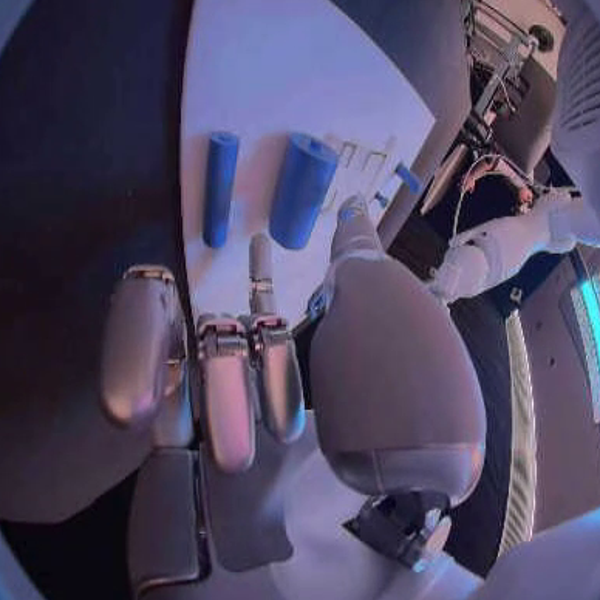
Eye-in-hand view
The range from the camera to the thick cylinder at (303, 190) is 0.122 m.
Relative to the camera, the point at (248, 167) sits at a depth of 0.112 m.
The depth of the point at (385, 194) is 0.301 m.
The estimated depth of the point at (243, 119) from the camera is 0.089 m.
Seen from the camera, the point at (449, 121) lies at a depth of 0.330 m.
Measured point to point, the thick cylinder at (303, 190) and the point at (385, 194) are 0.239 m apart.
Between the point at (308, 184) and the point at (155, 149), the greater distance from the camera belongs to the point at (308, 184).
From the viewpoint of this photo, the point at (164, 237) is 0.101 m away.
